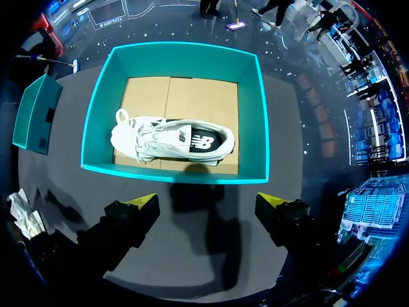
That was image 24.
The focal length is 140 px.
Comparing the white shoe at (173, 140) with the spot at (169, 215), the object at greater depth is the spot at (169, 215).
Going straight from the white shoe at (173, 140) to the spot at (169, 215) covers 21.4 cm.
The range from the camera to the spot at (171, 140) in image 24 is 25.2 cm.
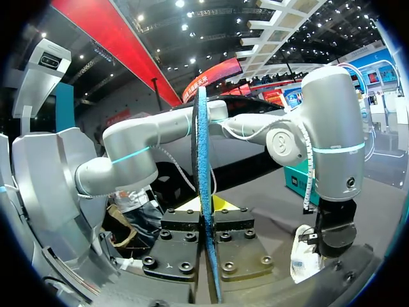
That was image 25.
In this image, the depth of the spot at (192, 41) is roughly 459.3 cm.
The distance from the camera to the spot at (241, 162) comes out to 271.2 cm.
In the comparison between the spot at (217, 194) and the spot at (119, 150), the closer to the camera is the spot at (119, 150).
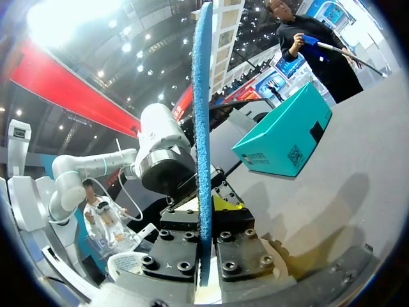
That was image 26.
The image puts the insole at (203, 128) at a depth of 7.0 cm.
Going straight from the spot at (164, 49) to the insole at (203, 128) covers 653.1 cm.
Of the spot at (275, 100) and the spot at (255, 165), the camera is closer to the spot at (255, 165).
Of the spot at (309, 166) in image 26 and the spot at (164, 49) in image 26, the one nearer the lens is the spot at (309, 166) in image 26.
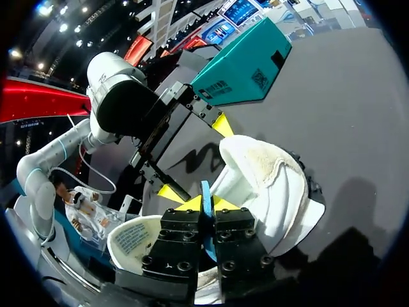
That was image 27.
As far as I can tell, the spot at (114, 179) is 213.6 cm from the camera.
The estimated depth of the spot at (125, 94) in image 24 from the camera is 33.4 cm.
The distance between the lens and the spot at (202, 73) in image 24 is 34.9 cm.
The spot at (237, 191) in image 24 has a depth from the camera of 36.3 cm.
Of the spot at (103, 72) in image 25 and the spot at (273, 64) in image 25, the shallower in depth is the spot at (103, 72) in image 25.
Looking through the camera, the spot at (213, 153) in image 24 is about 25.2 cm away.
